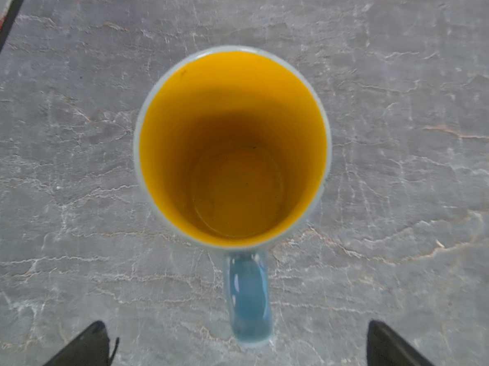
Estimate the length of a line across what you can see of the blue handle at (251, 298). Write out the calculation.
Real span ≈ 1.8 cm
Endpoints: (227, 301), (269, 296)
Apparent span = √((269 − 227)² + (301 − 296)²) = 42 px
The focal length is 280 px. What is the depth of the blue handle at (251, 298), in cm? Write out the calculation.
Depth = focal length × real span / apparent span = 280 × 1.8 / 42 = 12.0 cm
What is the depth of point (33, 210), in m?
0.229
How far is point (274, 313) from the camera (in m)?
0.211
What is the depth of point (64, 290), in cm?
21.6
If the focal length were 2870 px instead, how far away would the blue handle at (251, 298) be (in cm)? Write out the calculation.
Depth = focal length × real span / apparent span = 2870 × 1.8 / 42 = 123.0 cm
